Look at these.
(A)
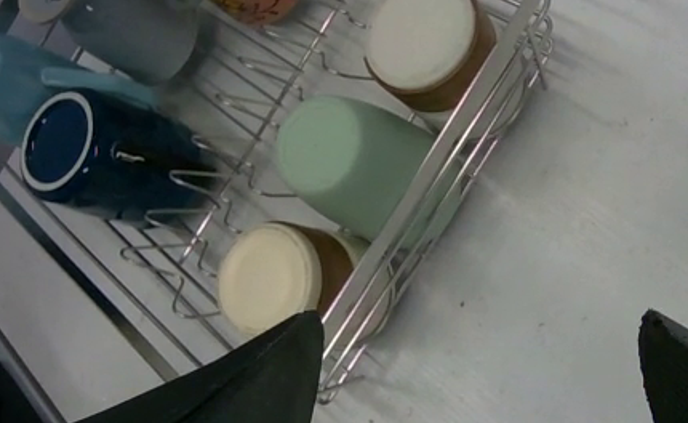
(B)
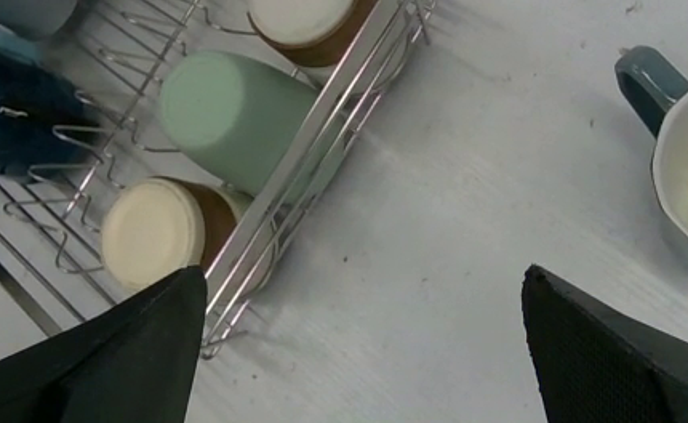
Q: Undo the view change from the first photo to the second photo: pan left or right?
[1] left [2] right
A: [1]
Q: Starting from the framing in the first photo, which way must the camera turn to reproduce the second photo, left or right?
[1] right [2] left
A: [1]
